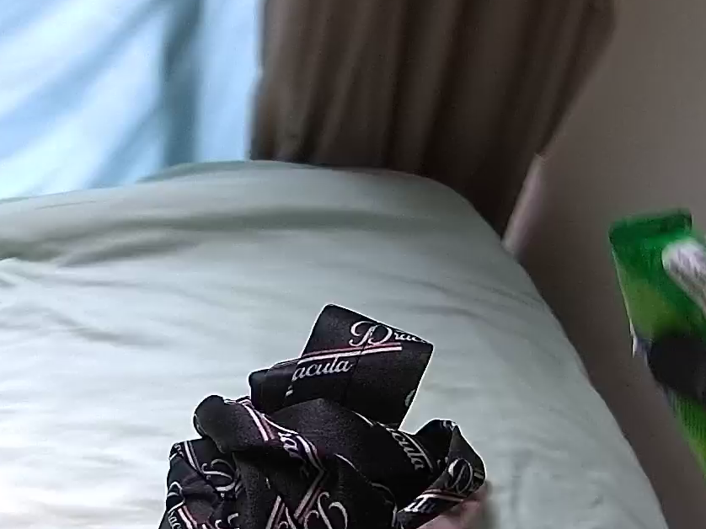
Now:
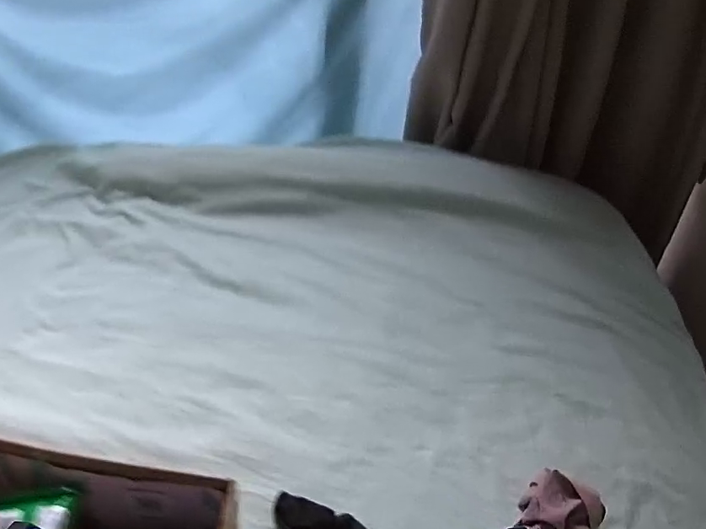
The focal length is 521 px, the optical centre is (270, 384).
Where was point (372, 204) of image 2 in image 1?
[227, 231]
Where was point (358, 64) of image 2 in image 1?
[196, 85]
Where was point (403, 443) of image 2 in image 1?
hidden
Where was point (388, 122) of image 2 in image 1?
[229, 139]
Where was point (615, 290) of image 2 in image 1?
[468, 274]
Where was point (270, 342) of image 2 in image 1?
[157, 387]
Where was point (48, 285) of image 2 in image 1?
out of view
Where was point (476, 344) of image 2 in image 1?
hidden
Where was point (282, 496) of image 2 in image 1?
out of view
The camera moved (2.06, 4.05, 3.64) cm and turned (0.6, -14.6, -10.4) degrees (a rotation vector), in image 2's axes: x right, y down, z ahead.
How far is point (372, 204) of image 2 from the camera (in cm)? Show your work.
In image 1: (227, 231)
Lens distortion: too large to triangulate
Depth: about 62.8 cm
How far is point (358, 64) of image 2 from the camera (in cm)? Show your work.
In image 1: (196, 85)
Lens distortion: too large to triangulate
Depth: about 82.1 cm
